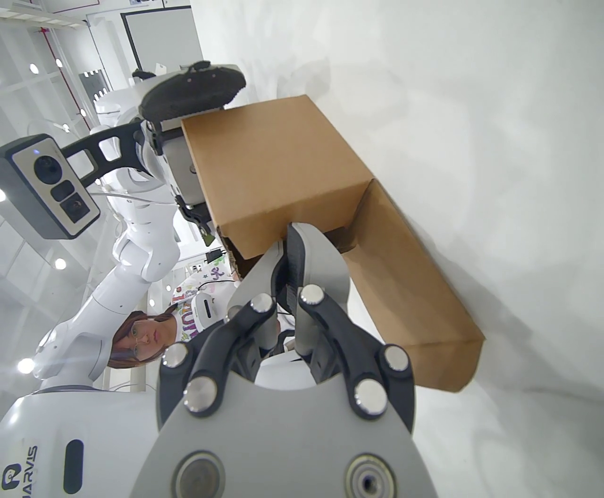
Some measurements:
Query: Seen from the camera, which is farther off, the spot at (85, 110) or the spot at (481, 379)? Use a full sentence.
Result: Looking at the spot at (85, 110) and the spot at (481, 379), the one further back is the spot at (85, 110).
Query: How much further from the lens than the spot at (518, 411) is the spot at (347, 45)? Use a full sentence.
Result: The depth gap between the spot at (518, 411) and the farther spot at (347, 45) is 0.9 inches.
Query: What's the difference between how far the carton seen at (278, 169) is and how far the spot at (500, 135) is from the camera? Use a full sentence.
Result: Relative to the spot at (500, 135), the carton seen at (278, 169) is further back by 2.3 inches.
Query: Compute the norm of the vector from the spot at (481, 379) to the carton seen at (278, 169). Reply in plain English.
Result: Straight-line distance, the spot at (481, 379) to the carton seen at (278, 169): 5.1 inches.
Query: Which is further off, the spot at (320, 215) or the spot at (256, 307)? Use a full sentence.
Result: Of the spot at (320, 215) and the spot at (256, 307), the more remote from the camera is the spot at (320, 215).
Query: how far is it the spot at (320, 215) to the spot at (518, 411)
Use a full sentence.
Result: The 3D distance between the spot at (320, 215) and the spot at (518, 411) comes to 4.5 inches.
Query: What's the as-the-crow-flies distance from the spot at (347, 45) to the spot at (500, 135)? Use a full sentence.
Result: The 3D distance between the spot at (347, 45) and the spot at (500, 135) comes to 3.0 inches.
